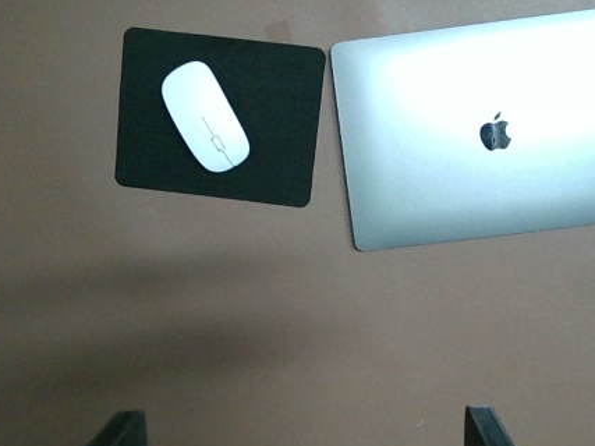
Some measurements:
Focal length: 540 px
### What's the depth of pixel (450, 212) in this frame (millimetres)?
541

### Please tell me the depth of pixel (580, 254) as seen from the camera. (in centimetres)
53.6

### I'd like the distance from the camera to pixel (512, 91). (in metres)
0.517

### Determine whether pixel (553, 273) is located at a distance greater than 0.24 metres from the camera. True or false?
True.

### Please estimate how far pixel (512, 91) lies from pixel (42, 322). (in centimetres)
55.7

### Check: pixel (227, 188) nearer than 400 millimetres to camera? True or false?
False.

